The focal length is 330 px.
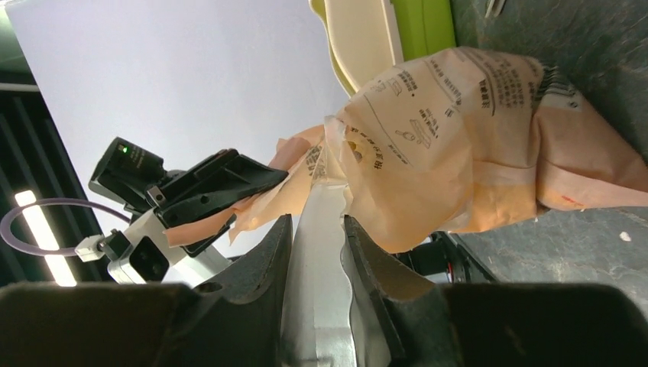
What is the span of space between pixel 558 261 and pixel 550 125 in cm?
15.2

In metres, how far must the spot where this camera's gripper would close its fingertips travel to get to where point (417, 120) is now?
0.10

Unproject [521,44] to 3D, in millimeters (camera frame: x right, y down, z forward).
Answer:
(161, -113, 264)

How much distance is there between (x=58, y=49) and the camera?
85.0 cm

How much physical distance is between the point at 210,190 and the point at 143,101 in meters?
0.72

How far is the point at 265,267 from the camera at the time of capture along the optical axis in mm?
87

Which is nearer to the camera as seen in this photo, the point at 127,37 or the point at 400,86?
the point at 400,86

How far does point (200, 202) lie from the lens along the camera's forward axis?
0.994 ft

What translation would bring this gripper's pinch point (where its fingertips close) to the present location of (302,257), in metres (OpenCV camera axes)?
(-0.005, 0.010, -0.026)

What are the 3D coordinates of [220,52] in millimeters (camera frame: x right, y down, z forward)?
(-264, -341, 847)

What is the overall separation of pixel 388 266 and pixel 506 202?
0.17 metres

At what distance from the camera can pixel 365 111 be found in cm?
21.0

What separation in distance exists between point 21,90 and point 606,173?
2734mm

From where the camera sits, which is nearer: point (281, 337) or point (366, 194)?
point (281, 337)

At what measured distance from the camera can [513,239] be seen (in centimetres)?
35.7

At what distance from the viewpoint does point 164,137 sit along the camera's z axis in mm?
907

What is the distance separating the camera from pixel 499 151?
0.652 feet

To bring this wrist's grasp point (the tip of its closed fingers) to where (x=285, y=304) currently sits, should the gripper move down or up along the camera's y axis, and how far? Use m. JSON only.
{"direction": "down", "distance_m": 0.021}

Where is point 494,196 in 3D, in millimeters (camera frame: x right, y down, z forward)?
(113, 8, 216)

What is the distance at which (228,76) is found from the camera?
2.830ft

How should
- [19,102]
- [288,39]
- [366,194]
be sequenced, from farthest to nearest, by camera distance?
[19,102] → [288,39] → [366,194]

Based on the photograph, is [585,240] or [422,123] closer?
[422,123]

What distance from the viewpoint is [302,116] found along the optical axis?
0.89 m

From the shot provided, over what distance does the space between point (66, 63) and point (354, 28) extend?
2.884 feet

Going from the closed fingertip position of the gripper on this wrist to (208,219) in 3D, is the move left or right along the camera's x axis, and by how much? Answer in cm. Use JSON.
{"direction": "left", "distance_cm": 10.4}

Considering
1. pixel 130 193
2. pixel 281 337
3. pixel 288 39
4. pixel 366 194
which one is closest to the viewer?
pixel 281 337
